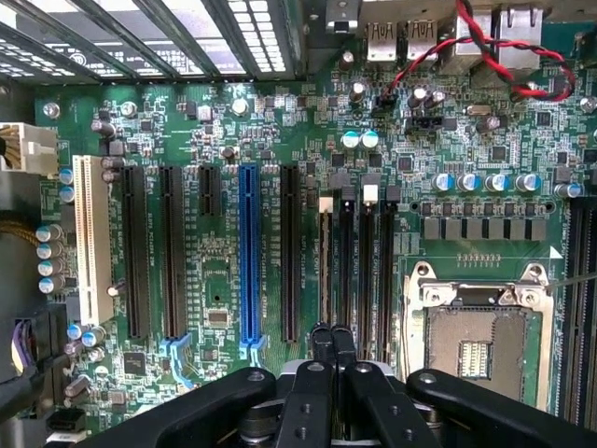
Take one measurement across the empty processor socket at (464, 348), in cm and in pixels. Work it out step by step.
True size ≈ 5.0 cm
Edge pixels: (426, 345), (523, 354)
Size in pixels = √((523 - 426)² + (354 - 345)²) = 97 px
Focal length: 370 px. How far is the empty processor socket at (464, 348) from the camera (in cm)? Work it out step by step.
Depth = focal length × true size / size in pixels = 370 × 5.0 / 97 = 19.1 cm
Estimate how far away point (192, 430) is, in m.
0.083
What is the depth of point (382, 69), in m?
0.177
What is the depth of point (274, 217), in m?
0.190
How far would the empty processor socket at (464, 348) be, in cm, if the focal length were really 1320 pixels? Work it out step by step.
Depth = focal length × true size / size in pixels = 1320 × 5.0 / 97 = 68.0 cm
